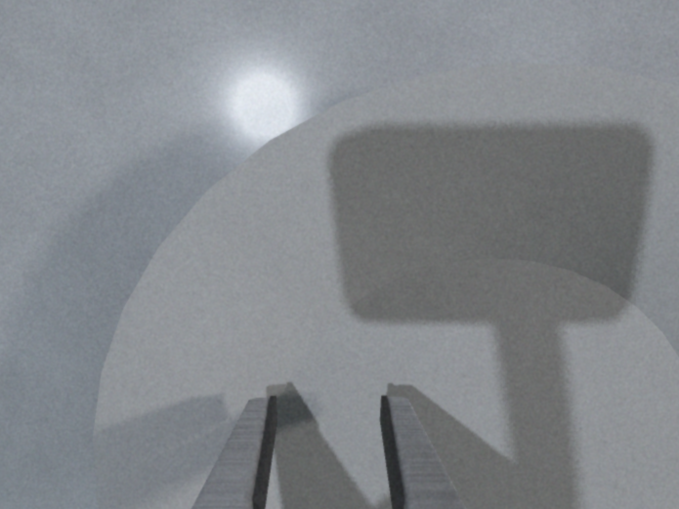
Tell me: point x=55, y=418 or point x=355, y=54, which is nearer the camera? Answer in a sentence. Point x=355, y=54 is closest.
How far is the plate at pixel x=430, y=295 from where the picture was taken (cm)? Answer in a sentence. Its depth is about 12 centimeters.
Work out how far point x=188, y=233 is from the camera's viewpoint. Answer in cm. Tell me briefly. Roughly 11 centimeters from the viewpoint.
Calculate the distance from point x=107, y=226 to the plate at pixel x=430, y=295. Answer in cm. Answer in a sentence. That's roughly 9 centimeters.
